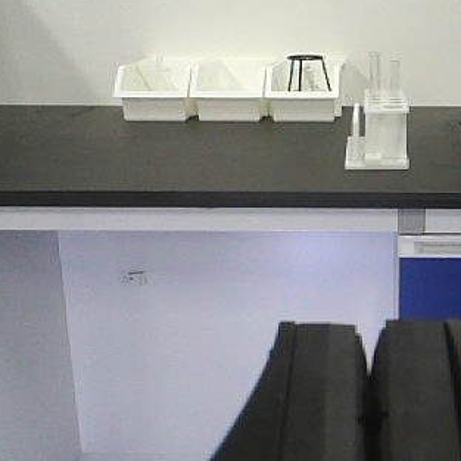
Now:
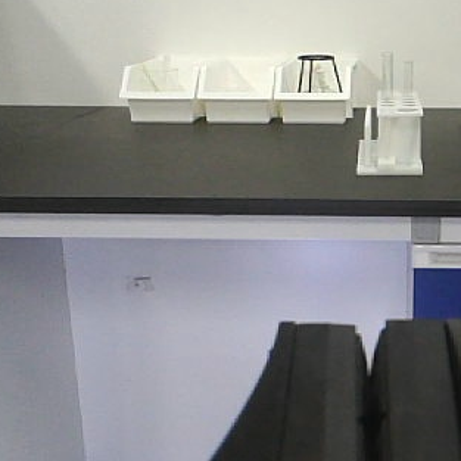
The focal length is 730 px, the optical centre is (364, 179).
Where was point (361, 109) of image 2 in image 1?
[349, 107]
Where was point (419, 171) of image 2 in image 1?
[405, 166]
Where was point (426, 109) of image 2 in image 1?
[412, 107]
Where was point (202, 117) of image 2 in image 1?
[194, 115]
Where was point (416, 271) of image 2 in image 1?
[402, 260]
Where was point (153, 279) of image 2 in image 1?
[148, 272]
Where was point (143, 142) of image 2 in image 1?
[137, 139]
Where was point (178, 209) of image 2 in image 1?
[174, 202]
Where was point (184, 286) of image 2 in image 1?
[178, 279]
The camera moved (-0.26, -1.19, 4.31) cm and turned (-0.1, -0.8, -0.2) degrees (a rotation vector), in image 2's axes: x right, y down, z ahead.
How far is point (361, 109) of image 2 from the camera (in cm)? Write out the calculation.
In image 1: (349, 107)
Lens distortion: small
Corrected for the turn = (349, 107) rotated by (0.1, 0.8, 0.2) degrees = (359, 106)
Shift in y = 106 - 109 = -3 px, too small to triangulate
Estimated depth: about 163.0 cm
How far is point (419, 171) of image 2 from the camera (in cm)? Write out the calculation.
In image 1: (405, 166)
Lens distortion: small
Corrected for the turn = (405, 166) rotated by (0.1, 0.8, 0.2) degrees = (415, 165)
Shift in y = 165 - 171 = -6 px, too small to triangulate
Estimated depth: about 108.1 cm
